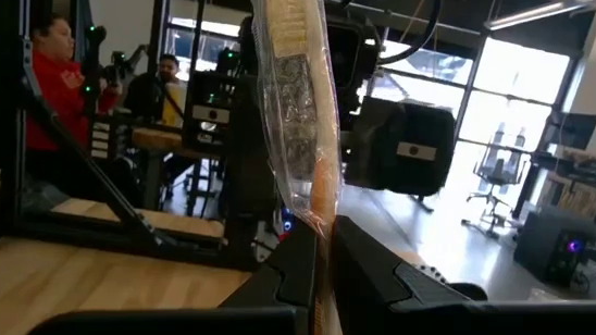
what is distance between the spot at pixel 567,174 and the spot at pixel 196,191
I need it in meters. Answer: Roughly 3.478 meters
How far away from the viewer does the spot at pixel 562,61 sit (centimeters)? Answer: Roughly 418.4 centimeters
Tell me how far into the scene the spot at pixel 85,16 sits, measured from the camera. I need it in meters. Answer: Roughly 3.526 meters
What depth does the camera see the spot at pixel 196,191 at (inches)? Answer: Roughly 111.3 inches
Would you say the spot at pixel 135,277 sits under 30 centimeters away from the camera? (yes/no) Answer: No
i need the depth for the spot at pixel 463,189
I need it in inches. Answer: Roughly 180.7 inches
